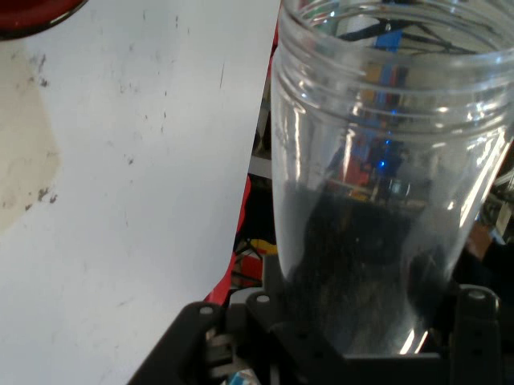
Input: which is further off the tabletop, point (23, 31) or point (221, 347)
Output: Point (221, 347)
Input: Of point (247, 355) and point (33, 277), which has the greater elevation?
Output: Point (247, 355)
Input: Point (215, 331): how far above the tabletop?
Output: 14.6 cm
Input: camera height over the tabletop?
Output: 17.6 cm
